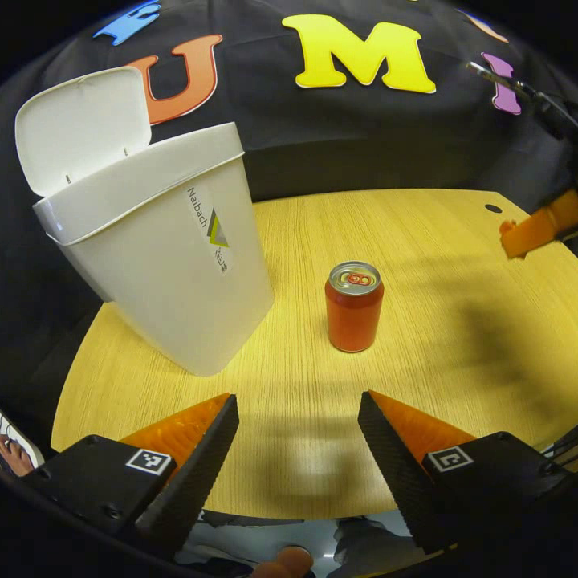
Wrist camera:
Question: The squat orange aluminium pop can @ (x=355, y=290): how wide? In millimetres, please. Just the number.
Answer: 52

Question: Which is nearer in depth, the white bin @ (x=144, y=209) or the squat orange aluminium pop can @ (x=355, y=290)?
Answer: white bin

